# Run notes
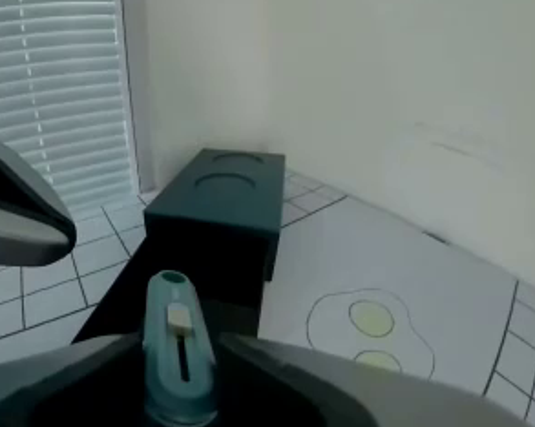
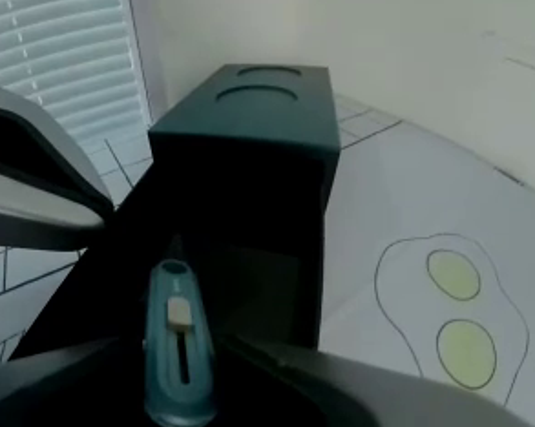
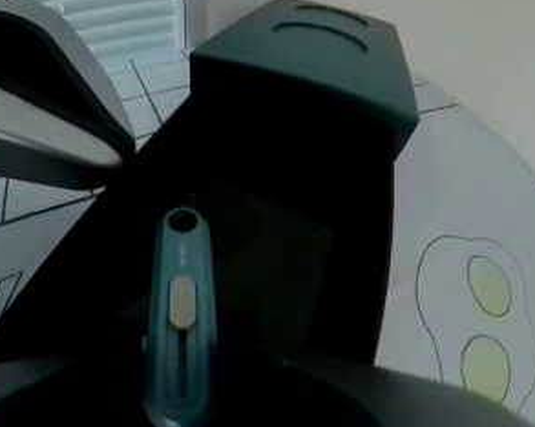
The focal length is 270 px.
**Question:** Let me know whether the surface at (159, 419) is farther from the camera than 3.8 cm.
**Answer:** yes

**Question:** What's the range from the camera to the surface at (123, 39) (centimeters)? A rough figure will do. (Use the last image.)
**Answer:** 29

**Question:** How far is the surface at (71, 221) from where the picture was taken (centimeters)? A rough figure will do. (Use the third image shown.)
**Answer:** 14

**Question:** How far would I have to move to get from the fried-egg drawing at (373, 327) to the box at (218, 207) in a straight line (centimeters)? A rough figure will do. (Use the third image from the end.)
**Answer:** 20

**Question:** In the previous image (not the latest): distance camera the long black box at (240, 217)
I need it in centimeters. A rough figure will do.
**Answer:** 24

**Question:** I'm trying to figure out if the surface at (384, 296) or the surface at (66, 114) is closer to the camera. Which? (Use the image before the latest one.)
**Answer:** surface at (384, 296)

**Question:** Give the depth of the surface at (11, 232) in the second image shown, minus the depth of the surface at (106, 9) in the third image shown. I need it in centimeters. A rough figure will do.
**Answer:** -17

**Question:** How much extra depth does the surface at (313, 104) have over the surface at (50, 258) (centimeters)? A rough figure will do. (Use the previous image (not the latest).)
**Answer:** 7

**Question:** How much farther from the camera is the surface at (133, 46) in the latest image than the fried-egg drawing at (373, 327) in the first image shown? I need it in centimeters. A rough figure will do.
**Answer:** 5

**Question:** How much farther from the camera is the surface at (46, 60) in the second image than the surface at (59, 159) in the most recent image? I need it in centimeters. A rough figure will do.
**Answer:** 18

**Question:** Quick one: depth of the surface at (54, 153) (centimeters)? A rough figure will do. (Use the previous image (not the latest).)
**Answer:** 10

